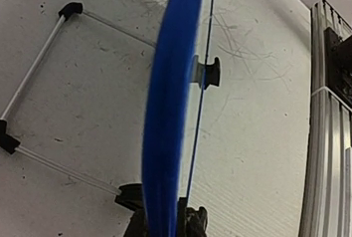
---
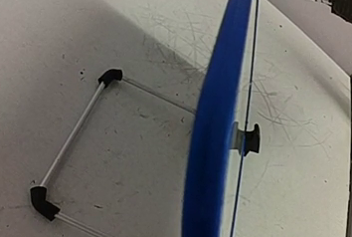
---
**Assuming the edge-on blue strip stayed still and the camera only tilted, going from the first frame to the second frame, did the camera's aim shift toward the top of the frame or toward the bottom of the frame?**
toward the top of the frame

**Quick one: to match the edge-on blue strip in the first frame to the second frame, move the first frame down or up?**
down

